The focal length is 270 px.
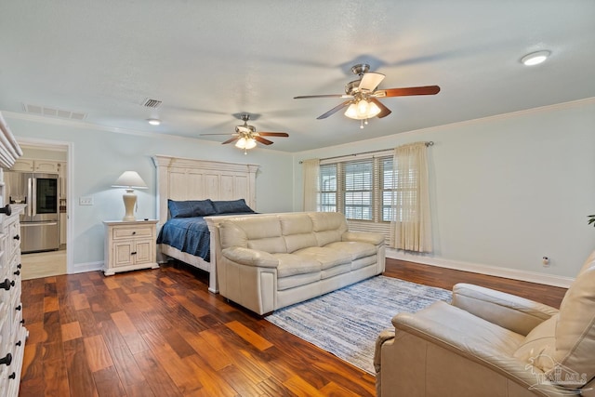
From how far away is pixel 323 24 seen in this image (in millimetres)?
1831

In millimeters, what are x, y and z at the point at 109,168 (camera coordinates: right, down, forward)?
(-3097, -489, 4418)

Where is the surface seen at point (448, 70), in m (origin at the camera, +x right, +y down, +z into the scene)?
(1.40, -1.19, 2.49)

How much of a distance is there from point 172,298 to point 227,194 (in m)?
2.92

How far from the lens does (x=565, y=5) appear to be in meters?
1.66

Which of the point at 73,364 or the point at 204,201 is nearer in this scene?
the point at 73,364

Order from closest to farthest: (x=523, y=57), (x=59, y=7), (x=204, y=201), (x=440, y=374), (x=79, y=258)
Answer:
(x=440, y=374), (x=59, y=7), (x=523, y=57), (x=79, y=258), (x=204, y=201)

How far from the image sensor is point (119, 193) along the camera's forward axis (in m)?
4.53

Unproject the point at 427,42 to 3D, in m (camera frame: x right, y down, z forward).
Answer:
(0.99, -1.19, 2.04)

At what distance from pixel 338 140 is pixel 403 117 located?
69.8 inches

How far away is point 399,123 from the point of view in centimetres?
429

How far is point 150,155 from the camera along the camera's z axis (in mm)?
4801

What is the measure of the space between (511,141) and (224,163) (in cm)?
495

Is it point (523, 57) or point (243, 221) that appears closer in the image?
point (523, 57)

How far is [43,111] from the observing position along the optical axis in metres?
3.56

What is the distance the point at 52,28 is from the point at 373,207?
5067 millimetres

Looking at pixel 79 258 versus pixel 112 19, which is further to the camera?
pixel 79 258

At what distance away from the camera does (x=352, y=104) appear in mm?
2570

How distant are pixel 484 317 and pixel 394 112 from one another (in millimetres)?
2882

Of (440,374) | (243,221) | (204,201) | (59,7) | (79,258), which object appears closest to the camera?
(440,374)

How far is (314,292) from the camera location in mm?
2994

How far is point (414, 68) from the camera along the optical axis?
8.04 feet

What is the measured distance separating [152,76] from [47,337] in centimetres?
246
